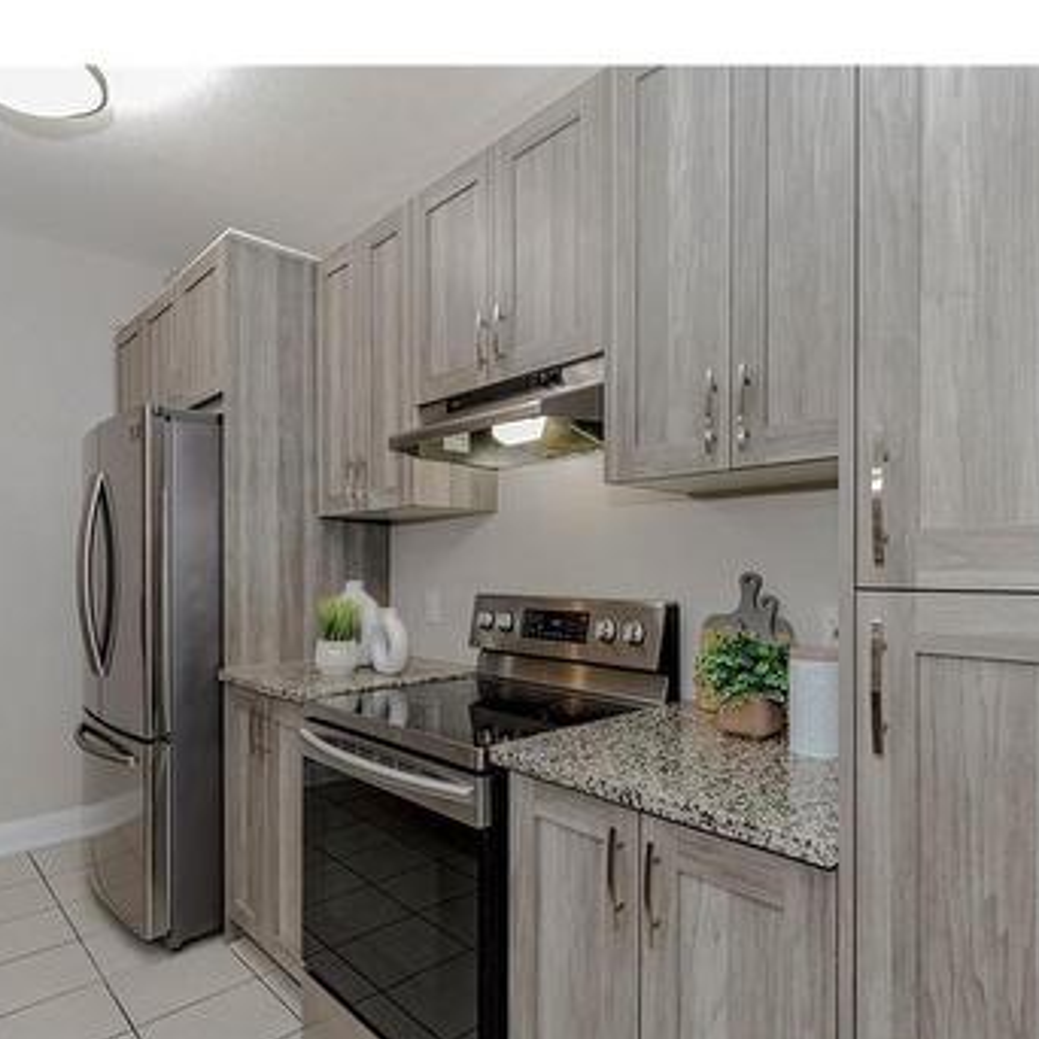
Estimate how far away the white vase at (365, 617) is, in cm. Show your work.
Endpoints: (350, 579), (373, 666)
True size ~ 29.5 cm
Size in the image = sqrt((373 - 350)**2 + (666 - 579)**2) = 90 px
Focal length ~ 710 px
Depth = focal length * true size / size in the image = 710 * 29.5 / 90 = 232.7 cm
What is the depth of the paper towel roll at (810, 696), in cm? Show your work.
Endpoints: (814, 645), (812, 760)
True size ~ 20.9 cm
Size in the image = sqrt((814 - 812)**2 + (760 - 645)**2) = 115 px
Depth = focal length * true size / size in the image = 710 * 20.9 / 115 = 129.0 cm
